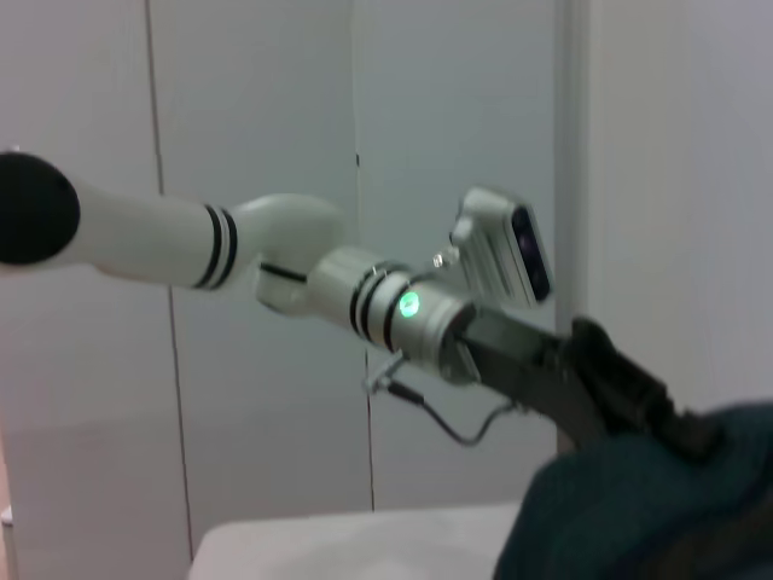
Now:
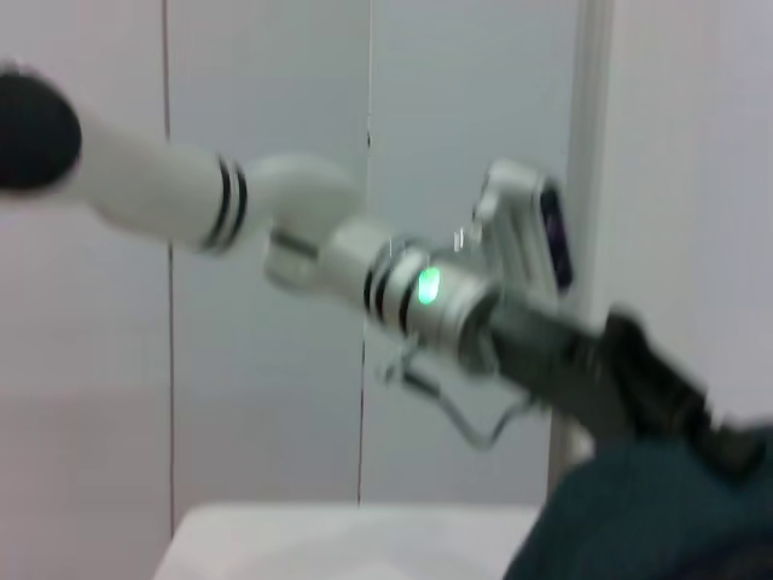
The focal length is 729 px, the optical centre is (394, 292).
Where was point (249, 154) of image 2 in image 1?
[242, 182]
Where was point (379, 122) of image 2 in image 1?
[368, 143]
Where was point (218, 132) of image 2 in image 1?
[210, 163]
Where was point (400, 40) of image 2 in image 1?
[382, 62]
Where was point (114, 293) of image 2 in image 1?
[117, 328]
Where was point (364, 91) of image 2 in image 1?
[350, 113]
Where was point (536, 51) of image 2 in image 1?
[517, 64]
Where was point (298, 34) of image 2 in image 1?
[283, 63]
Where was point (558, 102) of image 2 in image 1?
[542, 112]
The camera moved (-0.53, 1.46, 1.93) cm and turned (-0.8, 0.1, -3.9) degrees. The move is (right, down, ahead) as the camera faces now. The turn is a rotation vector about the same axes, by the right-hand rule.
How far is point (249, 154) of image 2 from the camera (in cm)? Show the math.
Same point in image 1: (242, 182)
Lens distortion: small
Without the rotation = (242, 182) rotated by (0.8, -0.1, 3.9) degrees = (249, 161)
Parallax in y = 161 - 154 = 7 px, too small to triangulate
Estimated depth ~ 153.0 cm
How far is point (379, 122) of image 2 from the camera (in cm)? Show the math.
Same point in image 1: (368, 143)
Lens distortion: small
Without the rotation = (368, 143) rotated by (0.8, -0.1, 3.9) degrees = (377, 131)
Parallax in y = 131 - 122 = 9 px, too small to triangulate
Estimated depth ~ 148.9 cm
